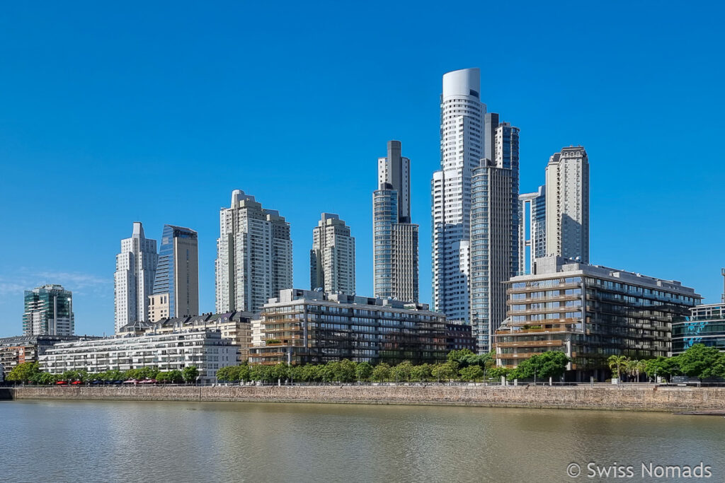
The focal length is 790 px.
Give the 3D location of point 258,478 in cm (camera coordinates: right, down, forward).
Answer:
(-793, 1813, 6050)

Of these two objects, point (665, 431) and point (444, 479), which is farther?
point (665, 431)

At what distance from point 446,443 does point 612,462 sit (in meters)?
18.5

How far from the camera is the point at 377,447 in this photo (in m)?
75.7

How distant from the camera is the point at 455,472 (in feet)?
201

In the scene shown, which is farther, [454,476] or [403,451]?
[403,451]

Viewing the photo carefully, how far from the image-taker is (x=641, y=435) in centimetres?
7688

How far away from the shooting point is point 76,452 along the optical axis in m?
79.3

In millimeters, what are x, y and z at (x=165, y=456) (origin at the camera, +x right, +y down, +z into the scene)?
(-18355, 20036, 73688)

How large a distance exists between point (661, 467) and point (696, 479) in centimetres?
404

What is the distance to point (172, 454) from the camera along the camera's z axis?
75.0m

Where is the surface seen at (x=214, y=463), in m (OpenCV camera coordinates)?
(-12.81, 19.29, 68.69)

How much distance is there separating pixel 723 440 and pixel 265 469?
4123 cm

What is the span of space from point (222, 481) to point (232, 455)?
42.1 feet

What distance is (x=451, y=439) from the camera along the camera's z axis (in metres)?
79.3

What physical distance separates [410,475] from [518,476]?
27.3 ft

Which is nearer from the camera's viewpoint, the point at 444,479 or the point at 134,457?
the point at 444,479

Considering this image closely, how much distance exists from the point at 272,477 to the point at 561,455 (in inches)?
954

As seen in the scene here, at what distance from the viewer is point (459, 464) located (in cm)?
6481

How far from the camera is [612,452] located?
2645 inches

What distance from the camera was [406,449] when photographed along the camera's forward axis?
74188 millimetres
